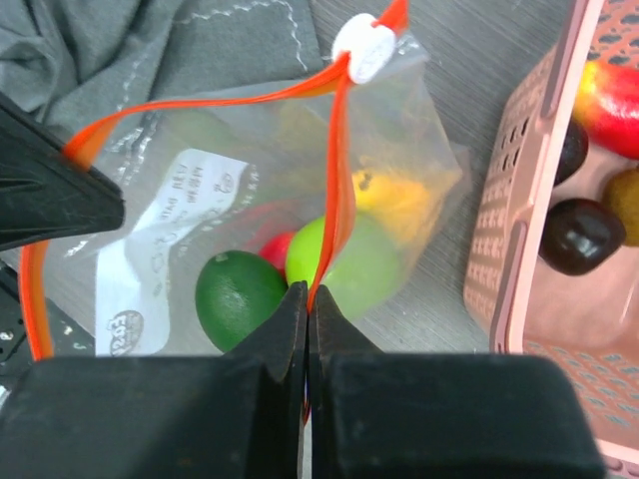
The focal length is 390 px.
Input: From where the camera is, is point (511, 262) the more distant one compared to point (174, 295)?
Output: no
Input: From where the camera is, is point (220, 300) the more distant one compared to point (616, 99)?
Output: no
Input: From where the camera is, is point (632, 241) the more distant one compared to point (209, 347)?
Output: no
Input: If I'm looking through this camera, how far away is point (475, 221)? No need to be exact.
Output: 15 inches
